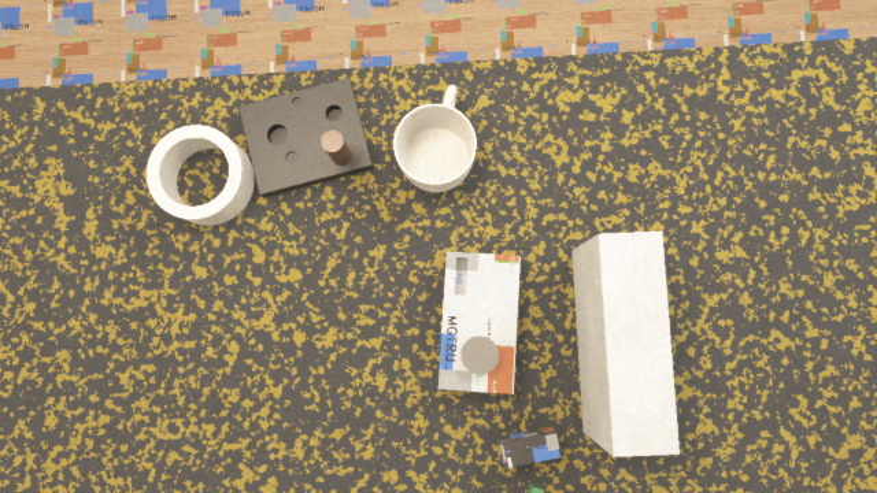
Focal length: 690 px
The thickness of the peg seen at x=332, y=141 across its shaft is 0.023 m.
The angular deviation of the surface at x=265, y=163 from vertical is 90 degrees.
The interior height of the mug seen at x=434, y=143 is 0.067 m.
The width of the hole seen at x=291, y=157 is 0.014 m.
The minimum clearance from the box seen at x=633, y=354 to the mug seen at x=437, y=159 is 0.141 m.
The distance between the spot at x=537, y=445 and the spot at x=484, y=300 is 0.158 m.
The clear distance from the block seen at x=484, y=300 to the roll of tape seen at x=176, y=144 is 0.232 m.
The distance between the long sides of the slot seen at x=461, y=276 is 0.012 m.
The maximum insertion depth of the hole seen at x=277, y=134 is 0.016 m.
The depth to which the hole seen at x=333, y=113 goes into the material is 0.016 m.
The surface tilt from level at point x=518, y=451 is 0 degrees.
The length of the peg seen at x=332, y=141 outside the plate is 0.063 m.
